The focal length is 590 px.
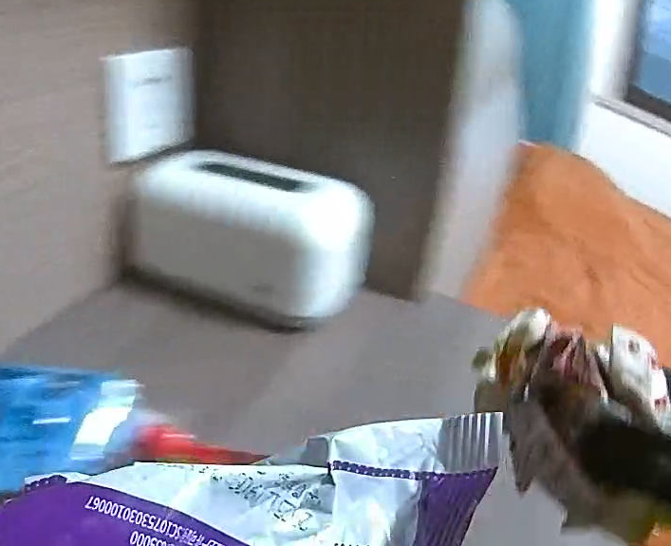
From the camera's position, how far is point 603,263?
1399 mm

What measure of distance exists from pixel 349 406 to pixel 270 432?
60 mm

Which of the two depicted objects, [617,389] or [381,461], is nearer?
[381,461]

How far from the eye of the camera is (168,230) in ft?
1.43

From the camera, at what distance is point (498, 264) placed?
47.16 inches

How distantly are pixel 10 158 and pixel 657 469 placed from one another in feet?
1.18

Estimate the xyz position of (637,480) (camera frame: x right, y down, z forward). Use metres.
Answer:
(0.080, 0.046, 0.129)

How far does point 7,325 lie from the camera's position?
351 millimetres

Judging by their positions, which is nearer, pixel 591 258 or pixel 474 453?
pixel 474 453

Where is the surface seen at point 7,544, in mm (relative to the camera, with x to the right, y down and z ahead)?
(-45, 37, 65)

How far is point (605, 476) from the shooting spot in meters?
0.14

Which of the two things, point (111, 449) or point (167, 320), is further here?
point (167, 320)

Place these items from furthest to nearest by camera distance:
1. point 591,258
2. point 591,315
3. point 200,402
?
point 591,258, point 591,315, point 200,402

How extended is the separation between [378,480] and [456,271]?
0.78 metres

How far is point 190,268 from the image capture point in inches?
17.29

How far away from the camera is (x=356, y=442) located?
0.328ft

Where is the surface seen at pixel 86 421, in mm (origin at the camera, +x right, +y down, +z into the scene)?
(-107, 63, 229)

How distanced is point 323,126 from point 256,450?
0.882ft

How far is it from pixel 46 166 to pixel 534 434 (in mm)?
336

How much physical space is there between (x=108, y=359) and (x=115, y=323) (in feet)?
0.14

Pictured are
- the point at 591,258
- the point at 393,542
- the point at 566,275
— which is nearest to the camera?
the point at 393,542

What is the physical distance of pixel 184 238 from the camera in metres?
0.43

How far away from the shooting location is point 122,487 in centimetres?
8.0
